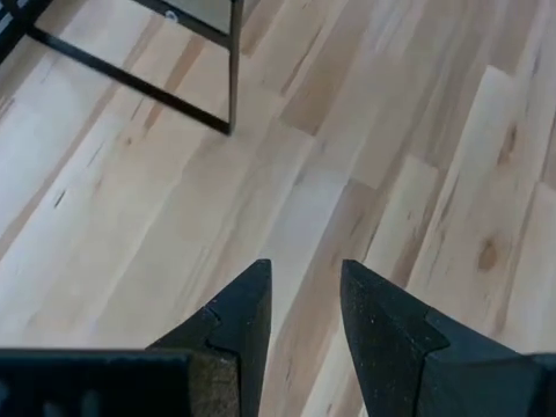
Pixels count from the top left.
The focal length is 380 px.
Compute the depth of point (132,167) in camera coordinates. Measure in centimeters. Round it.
It's about 32 cm away.
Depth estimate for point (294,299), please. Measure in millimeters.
318 mm from the camera.
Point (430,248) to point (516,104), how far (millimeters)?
That's roughly 194 mm.
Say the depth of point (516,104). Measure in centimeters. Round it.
40 cm or so.
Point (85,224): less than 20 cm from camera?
nope
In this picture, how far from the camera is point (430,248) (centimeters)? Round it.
35 cm or so.
